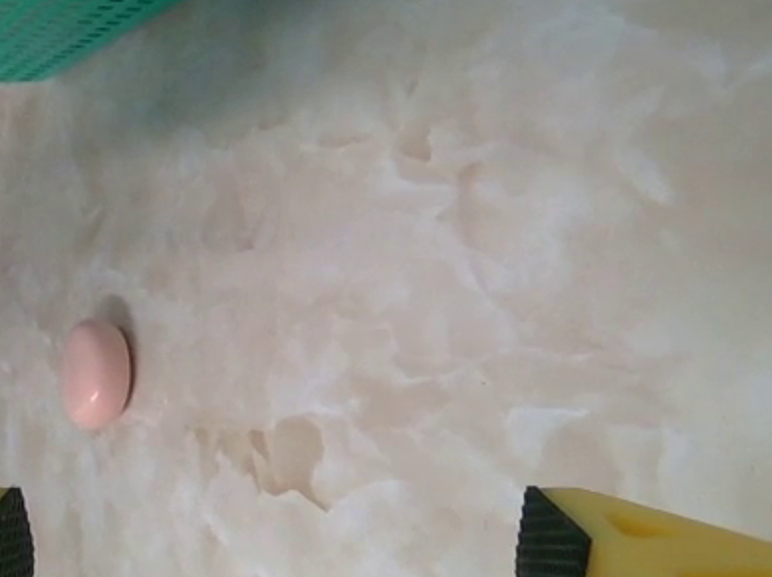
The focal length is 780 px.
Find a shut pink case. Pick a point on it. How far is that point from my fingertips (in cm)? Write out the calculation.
Where the fingertips would meet: pixel (277, 527), depth ≈ 9.3 cm
Shut pink case: pixel (98, 373), depth ≈ 33.7 cm
Forward = object depth - fingertip depth = 33.7 - 9.3 = 24.4 cm
Right of the fingertips ≈ -7.6 cm
Down from the fingertips ≈ 2.6 cm
Straight-line distance = √(forward² + right² + down²) = √(24.4² + (-7.6)² + 2.6²) = 25.7 cm
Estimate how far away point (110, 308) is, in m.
0.37
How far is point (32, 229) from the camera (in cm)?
47.2
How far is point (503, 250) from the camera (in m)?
0.20
